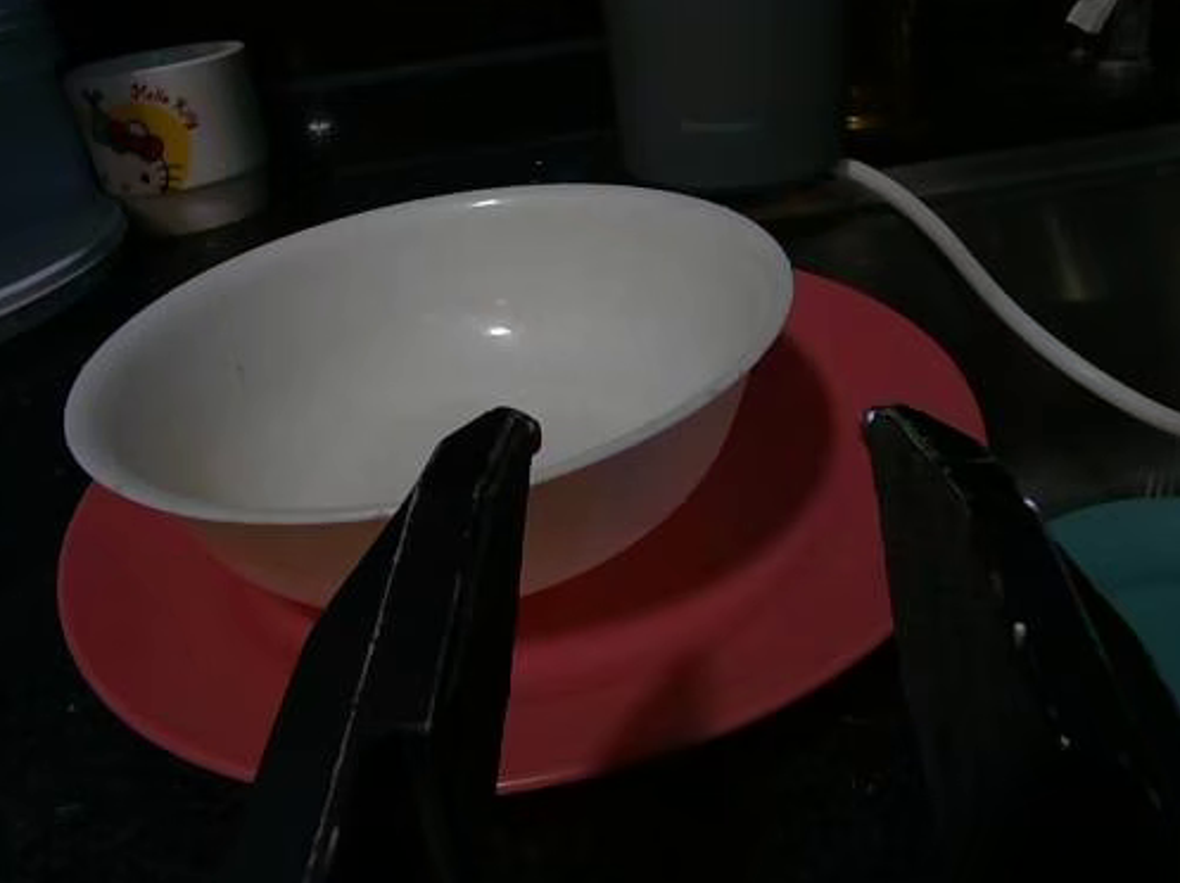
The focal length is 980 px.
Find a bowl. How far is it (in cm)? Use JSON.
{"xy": [274, 404], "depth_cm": 25.0}
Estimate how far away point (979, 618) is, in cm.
7.6
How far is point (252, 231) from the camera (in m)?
0.467
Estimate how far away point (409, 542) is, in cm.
8.1
